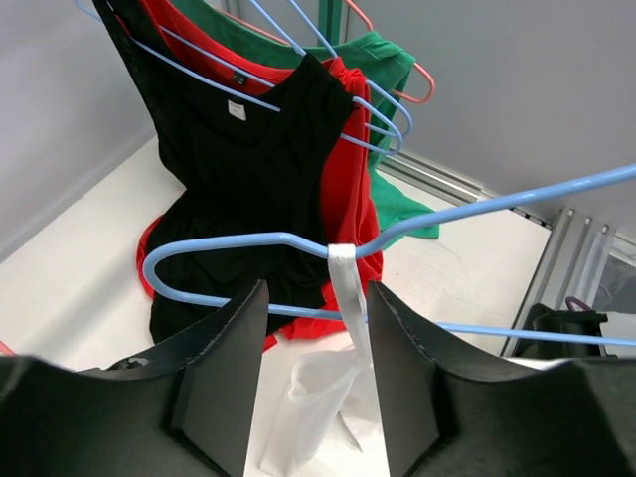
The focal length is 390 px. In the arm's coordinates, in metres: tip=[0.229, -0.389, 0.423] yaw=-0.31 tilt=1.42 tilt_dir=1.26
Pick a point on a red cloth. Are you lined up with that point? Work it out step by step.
Red cloth: pixel (350, 218)
Going straight down, the gripper lands at: (316, 421)
Gap right in the picture ≈ 0.037 m
Gap up in the picture ≈ 0.197 m
Picture right, in the arm's axes = (cos(yaw), sin(yaw)) = (cos(-0.31), sin(-0.31)) = (0.952, -0.305)
Picture up, in the arm's axes = (-sin(yaw), cos(yaw)) = (0.305, 0.952)
Move = gap right × picture right + gap up × picture up = 0.037 × (0.952, -0.305) + 0.197 × (0.305, 0.952) = (0.095, 0.176) m
Goal = tip + move = (0.229, -0.389) + (0.095, 0.176) = (0.324, -0.213) m
Length of the move = √(0.095² + 0.176²) = 0.200 m
Lined up (within 0.02 m)? 0.200 ≥ 0.02, so no
